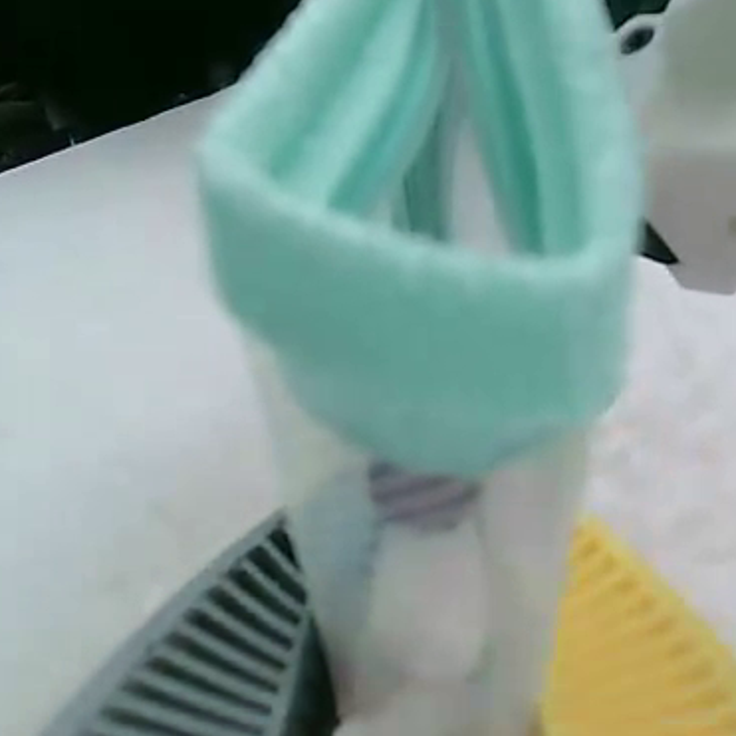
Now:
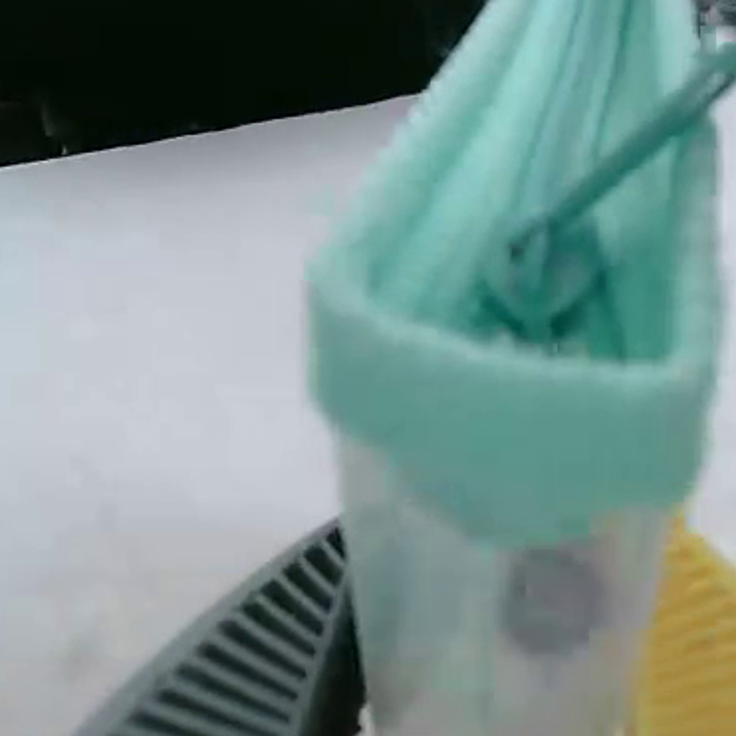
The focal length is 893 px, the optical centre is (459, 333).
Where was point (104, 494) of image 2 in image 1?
[139, 519]
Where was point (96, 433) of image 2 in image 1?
[122, 459]
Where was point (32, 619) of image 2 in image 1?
[89, 653]
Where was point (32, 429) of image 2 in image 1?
[61, 466]
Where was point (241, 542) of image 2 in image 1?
hidden
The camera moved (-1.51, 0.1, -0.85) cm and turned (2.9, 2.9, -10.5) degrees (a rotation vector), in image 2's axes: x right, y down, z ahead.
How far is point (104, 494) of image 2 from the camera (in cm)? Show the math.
Match in image 1: (139, 519)
Lens distortion: small
With the camera's turn undone = (139, 519) rotated by (-2.9, -2.9, 10.5) degrees = (50, 503)
Disparity in x = 50 - 104 = -54 px
Pixels from centre = 50 - 459 = -409 px
Depth = (focal length · move right - pixels from centre · move ahead) / disparity = (893 · (-1.51) - (-409) · (-0.85)) / (-54) = (-1348.43 - 347.65) / (-54) = -1696.08 / (-54) = 31.4 cm
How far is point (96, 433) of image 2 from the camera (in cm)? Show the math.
Match in image 1: (122, 459)
Lens distortion: small
With the camera's turn undone = (122, 459) rotated by (-2.9, -2.9, 10.5) degrees = (45, 439)
Disparity in x = 45 - 96 = -51 px
Pixels from centre = 45 - 459 = -414 px
Depth = (focal length · move right - pixels from centre · move ahead) / disparity = (893 · (-1.51) - (-414) · (-0.85)) / (-51) = (-1348.43 - 351.9) / (-51) = -1700.33 / (-51) = 33.3 cm
